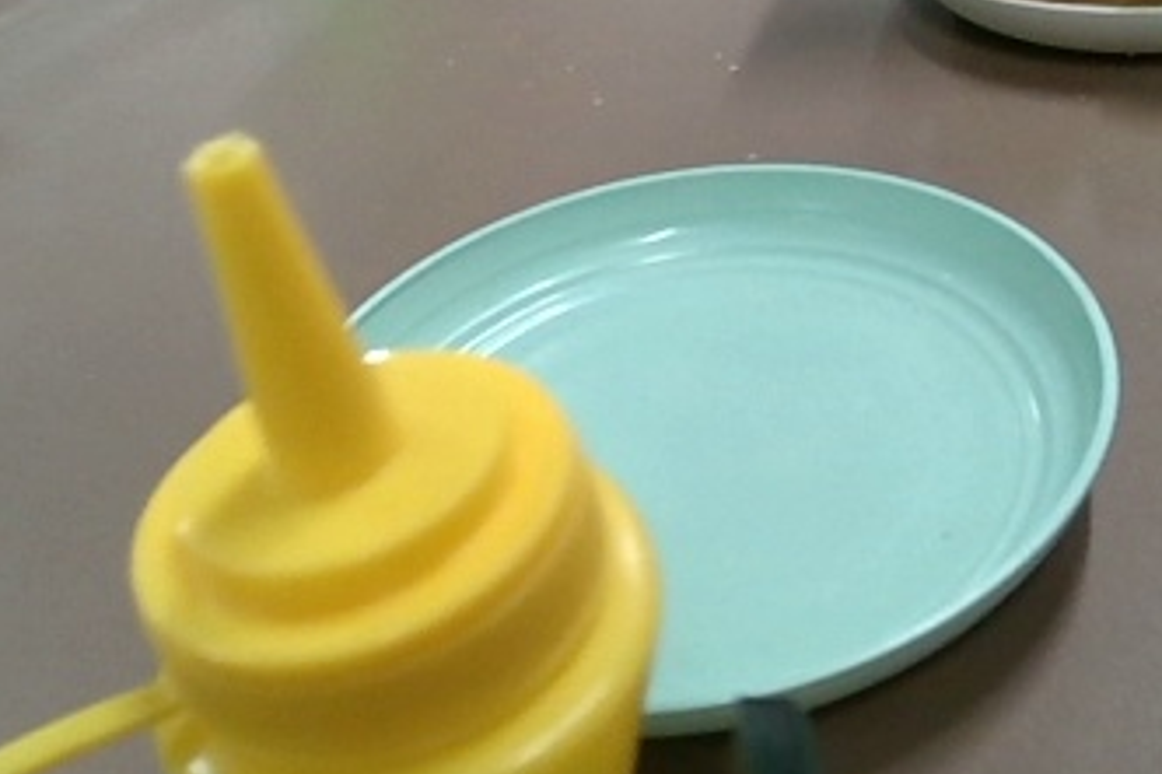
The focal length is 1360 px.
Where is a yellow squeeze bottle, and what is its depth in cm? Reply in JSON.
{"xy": [400, 593], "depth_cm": 9.8}
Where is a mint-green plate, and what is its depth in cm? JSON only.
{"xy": [841, 376], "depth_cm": 34.2}
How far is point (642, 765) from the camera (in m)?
0.260
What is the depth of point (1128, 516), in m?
0.293
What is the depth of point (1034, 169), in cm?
42.4
